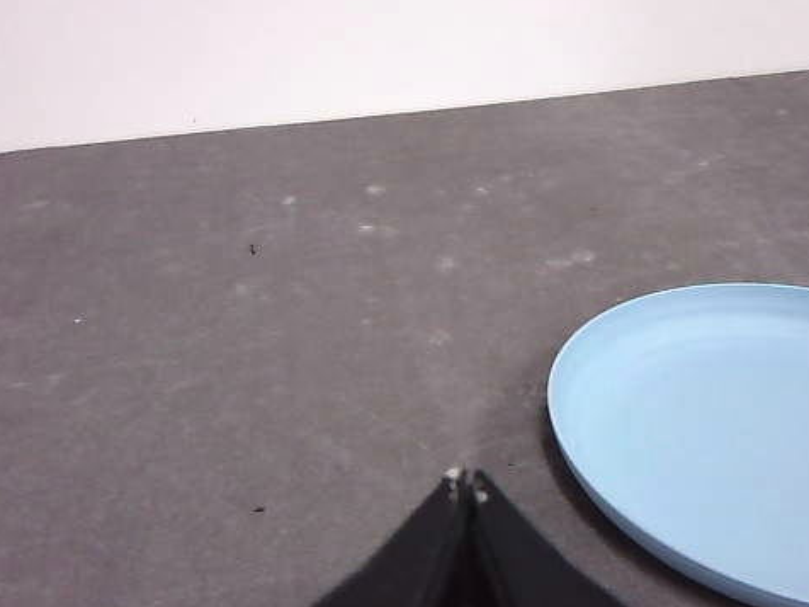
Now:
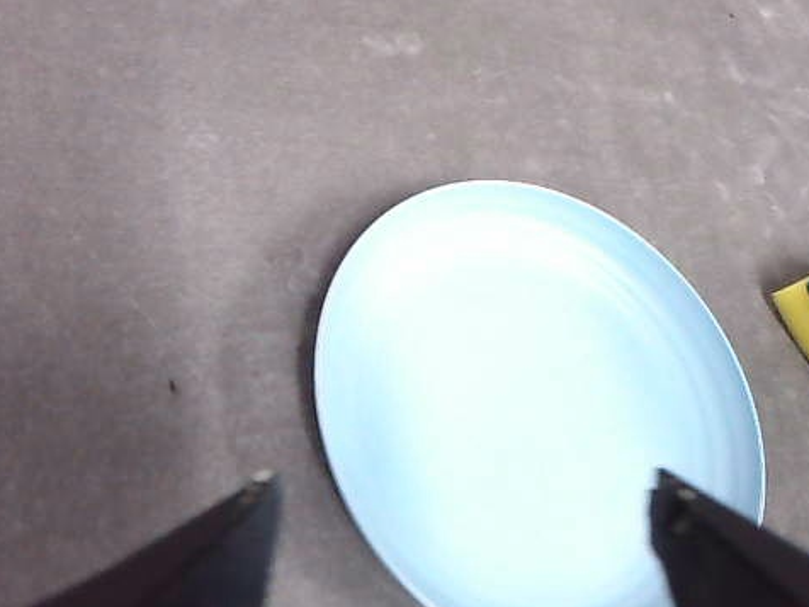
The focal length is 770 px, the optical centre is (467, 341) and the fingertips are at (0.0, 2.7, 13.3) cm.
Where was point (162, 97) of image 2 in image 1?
[406, 325]
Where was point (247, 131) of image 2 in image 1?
[471, 328]
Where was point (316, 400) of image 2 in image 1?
[569, 464]
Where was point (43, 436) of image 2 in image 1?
[351, 526]
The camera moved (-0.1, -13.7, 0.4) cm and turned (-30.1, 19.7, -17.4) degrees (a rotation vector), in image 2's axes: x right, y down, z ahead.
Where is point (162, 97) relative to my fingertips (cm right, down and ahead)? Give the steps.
In image 1: (406, 325)
Lens distortion: small
With the camera's turn undone = (406, 325) rotated by (30.1, -19.7, 17.4) degrees = (164, -225)
Parallax in y = -225 - 97 = -322 px
Pixels from centre = -225 - 341 = -566 px
Depth = (focal length * move down - pixels from centre * move ahead) / parallax = (770 * (-13.7) - (-566) * 0.4) / (-322) = (-10549 - (-226.4)) / (-322) = -10322.6 / (-322) = 32.1 cm
Right of the camera = (x - centre x) * depth / focal length = (162 - 467) * 32.1 / 770 = -12.7 cm
Down from the camera = (y - centre y) * depth / focal length = (97 - 341) * 32.1 / 770 = -10.2 cm
From the fingertips = (right, down, depth) - fingertips = (-12.7, -10.2, 32.1) - (0.0, 2.7, 13.3) = (-12.7, -12.9, 18.8) cm
Between the fingers? no
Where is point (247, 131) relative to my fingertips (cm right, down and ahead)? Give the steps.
In image 1: (471, 328)
Lens distortion: small
With the camera's turn undone = (471, 328) rotated by (30.1, -19.7, 17.4) degrees = (248, -182)
Parallax in y = -182 - 131 = -313 px
Pixels from centre = -182 - 341 = -523 px
Depth = (focal length * move down - pixels from centre * move ahead) / parallax = (770 * (-13.7) - (-523) * 0.4) / (-313) = (-10549 - (-209.2)) / (-313) = -10339.8 / (-313) = 33.0 cm
Right of the camera = (x - centre x) * depth / focal length = (247 - 467) * 33.0 / 770 = -9.4 cm
Down from the camera = (y - centre y) * depth / focal length = (131 - 341) * 33.0 / 770 = -9.0 cm
From the fingertips = (right, down, depth) - fingertips = (-9.4, -9.0, 33.0) - (0.0, 2.7, 13.3) = (-9.4, -11.7, 19.7) cm
Between the fingers? no
